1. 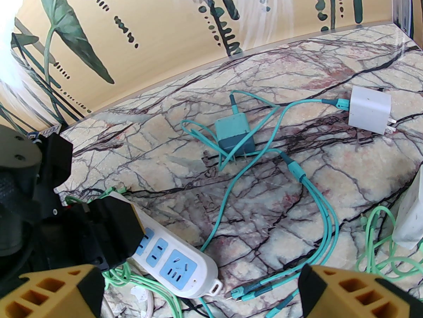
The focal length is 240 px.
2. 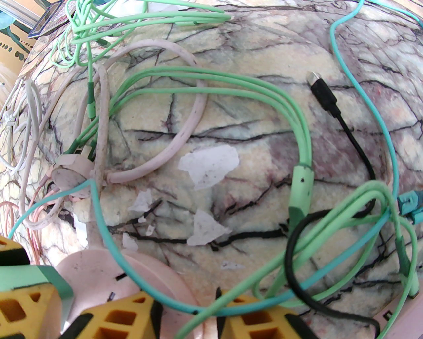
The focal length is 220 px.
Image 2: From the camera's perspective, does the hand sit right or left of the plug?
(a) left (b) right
a
